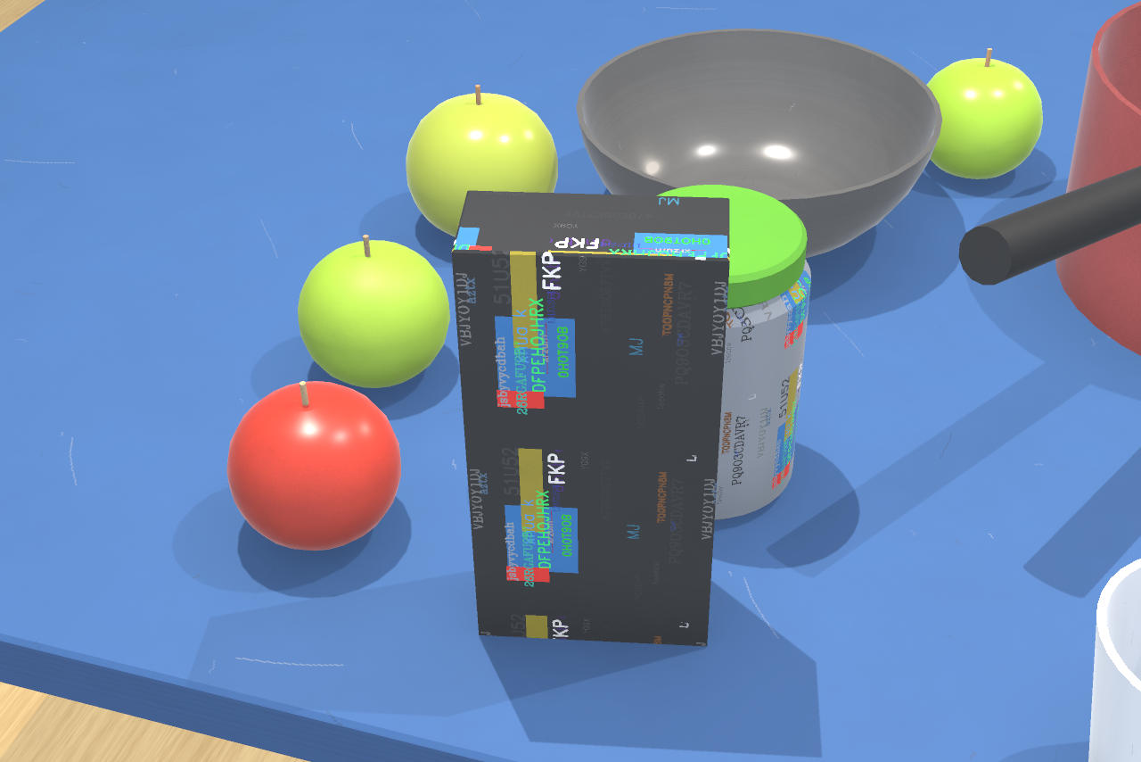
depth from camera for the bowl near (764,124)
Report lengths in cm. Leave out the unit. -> 87.1
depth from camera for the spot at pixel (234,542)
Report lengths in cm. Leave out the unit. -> 63.9
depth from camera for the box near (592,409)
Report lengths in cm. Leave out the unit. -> 52.2
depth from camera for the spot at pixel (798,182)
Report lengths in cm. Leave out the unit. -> 85.3
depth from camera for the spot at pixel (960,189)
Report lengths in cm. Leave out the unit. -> 85.5
